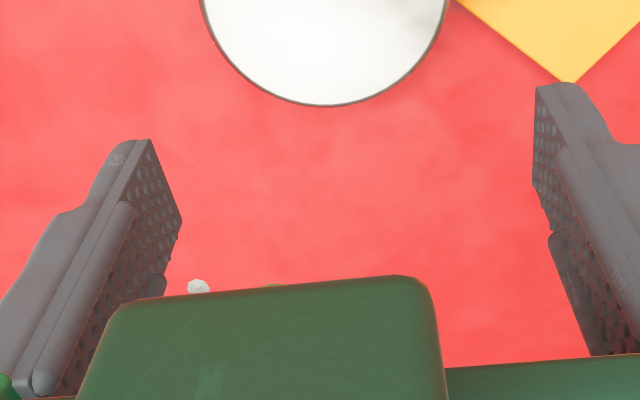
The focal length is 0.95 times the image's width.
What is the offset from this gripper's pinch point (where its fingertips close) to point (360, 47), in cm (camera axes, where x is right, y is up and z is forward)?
(1.2, 5.8, 11.7)

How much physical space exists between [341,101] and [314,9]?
46 mm

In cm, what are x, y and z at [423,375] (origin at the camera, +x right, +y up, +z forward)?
(0.8, -1.4, 4.7)

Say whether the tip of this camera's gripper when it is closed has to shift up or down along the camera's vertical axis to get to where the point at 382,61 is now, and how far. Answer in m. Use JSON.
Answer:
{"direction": "up", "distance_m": 0.053}

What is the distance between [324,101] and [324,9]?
45 millimetres

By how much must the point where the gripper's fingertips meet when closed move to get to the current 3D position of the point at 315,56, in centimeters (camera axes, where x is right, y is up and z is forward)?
(-0.8, 5.5, 12.0)

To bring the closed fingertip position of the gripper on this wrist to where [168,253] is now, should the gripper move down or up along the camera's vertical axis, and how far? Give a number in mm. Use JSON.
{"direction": "down", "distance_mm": 24}

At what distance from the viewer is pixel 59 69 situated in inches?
13.30

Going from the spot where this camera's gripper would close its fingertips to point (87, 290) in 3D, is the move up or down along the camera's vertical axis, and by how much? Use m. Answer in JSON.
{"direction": "down", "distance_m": 0.027}

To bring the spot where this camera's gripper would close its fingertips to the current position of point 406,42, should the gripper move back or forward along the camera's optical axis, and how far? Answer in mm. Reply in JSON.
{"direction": "forward", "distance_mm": 114}

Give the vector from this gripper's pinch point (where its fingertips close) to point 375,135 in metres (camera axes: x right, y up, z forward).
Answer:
(0.026, 0.027, 0.196)

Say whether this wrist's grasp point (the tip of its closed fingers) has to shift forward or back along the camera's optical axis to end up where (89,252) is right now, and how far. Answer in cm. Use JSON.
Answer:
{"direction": "back", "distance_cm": 3.7}

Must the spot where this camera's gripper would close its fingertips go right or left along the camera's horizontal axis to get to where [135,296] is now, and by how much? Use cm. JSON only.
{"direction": "left", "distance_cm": 4.7}

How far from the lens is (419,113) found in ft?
1.127

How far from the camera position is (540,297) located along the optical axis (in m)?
0.426

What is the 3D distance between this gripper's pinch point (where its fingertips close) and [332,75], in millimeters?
134

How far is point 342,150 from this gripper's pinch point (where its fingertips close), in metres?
0.204

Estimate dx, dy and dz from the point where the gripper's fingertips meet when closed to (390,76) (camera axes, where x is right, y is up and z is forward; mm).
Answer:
(27, 47, 124)

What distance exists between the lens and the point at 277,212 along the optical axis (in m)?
0.391

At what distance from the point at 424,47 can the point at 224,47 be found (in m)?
0.090
